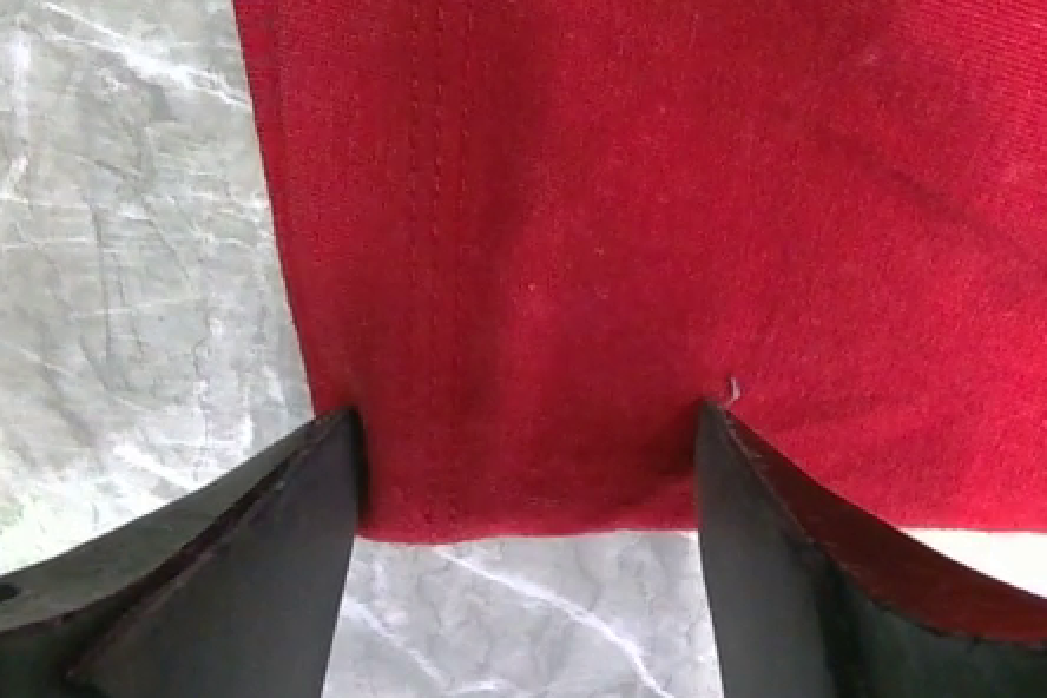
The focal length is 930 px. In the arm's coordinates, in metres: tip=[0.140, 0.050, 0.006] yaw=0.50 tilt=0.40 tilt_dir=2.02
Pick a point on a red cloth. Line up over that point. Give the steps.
Red cloth: at (845, 86)
Spot straight below the gripper: (523, 426)
Error right in the picture ≈ 0.044 m
Error up in the picture ≈ 0.054 m
Picture right, in the arm's axes = (cos(yaw), sin(yaw)) = (cos(0.50), sin(0.50)) = (0.878, 0.479)
Picture up, in the arm's axes = (-sin(yaw), cos(yaw)) = (-0.479, 0.878)
Move = error right × picture right + error up × picture up = 0.044 × (0.878, 0.479) + 0.054 × (-0.479, 0.878) = (0.013, 0.068) m
Target = tip + move = (0.140, 0.050) + (0.013, 0.068) = (0.153, 0.118) m
Distance to move = √(0.013² + 0.068²) = 0.069 m
Already lined up (within 0.02 m)? 0.069 ≥ 0.02, so no
